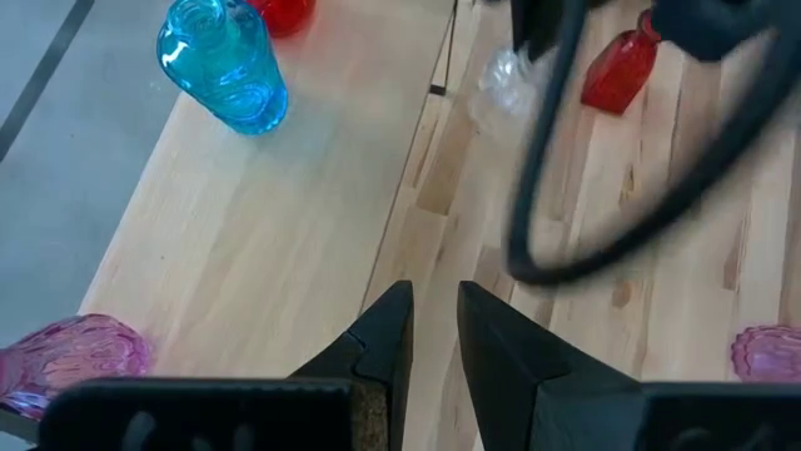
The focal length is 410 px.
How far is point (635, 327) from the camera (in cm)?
41.6
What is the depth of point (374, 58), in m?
0.334
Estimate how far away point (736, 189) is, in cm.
44.9
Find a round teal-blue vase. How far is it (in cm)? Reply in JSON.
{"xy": [218, 63], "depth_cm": 23.4}
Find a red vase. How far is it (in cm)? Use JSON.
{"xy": [618, 70], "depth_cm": 42.7}
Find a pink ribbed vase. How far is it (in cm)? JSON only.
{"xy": [766, 348], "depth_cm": 38.7}
